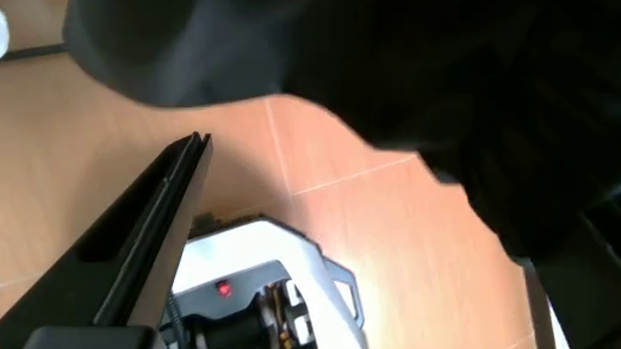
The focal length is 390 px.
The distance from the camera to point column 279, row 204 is 116.4 centimetres.
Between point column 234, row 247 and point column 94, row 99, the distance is 52.5 centimetres.
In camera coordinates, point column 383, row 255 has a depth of 129.9 centimetres.
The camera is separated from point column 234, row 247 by 85.9 centimetres.
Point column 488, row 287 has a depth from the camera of 146.2 centimetres.
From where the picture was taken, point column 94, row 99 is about 98.5 centimetres away.
